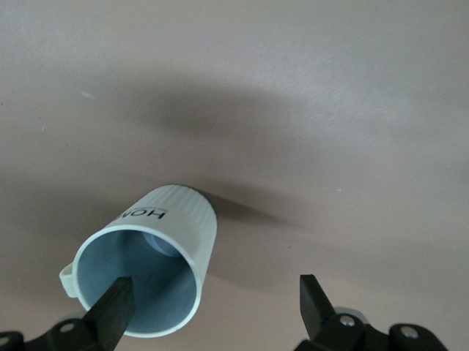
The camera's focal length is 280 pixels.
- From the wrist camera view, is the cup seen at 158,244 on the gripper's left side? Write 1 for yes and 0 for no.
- 1
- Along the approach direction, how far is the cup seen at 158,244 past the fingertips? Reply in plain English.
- To be level with the cup seen at 158,244, the gripper must still advance 10.1 cm.
